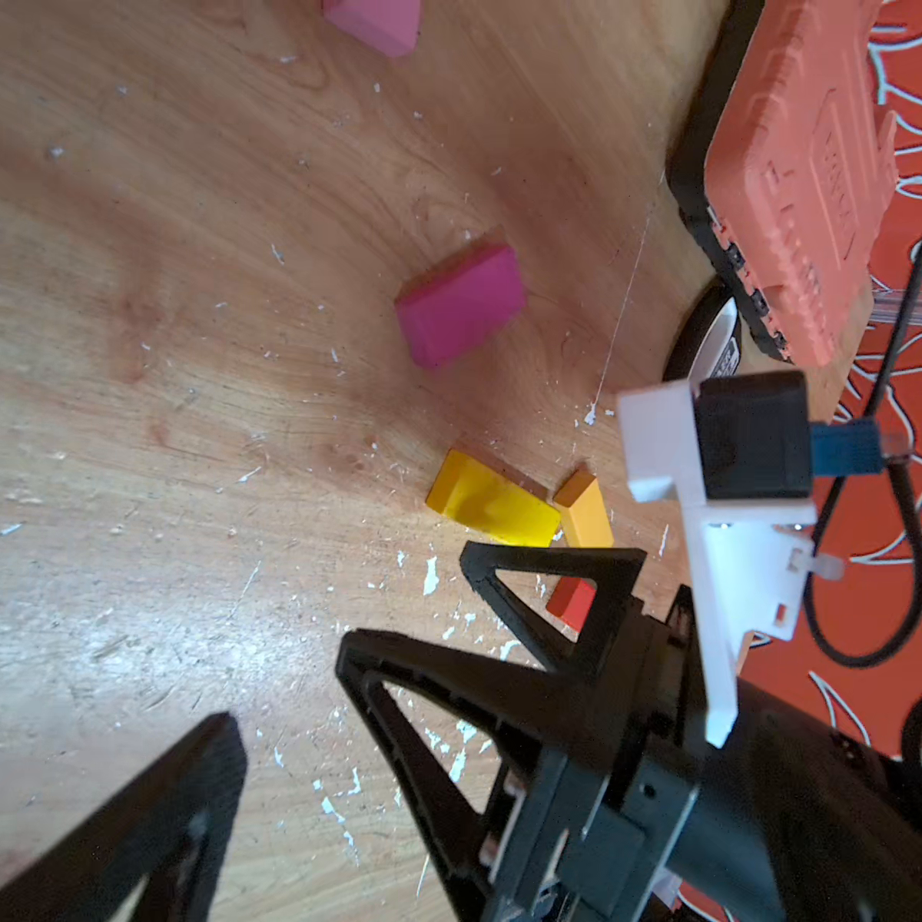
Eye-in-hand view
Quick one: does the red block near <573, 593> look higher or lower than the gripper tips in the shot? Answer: Higher
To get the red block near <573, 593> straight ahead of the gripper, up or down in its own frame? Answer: down
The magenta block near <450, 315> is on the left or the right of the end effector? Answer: left
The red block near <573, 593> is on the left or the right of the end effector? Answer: right
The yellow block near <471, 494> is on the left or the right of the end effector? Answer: left
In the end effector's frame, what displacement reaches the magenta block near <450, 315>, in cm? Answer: left 2, up 4, forward 16
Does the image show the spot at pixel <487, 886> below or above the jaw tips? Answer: Below
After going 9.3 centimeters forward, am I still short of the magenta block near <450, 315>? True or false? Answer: True
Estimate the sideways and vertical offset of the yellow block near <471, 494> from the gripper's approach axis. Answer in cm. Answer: left 1, down 5
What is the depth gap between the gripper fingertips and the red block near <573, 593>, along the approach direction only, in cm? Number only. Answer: 20
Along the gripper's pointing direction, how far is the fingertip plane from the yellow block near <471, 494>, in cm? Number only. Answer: 16
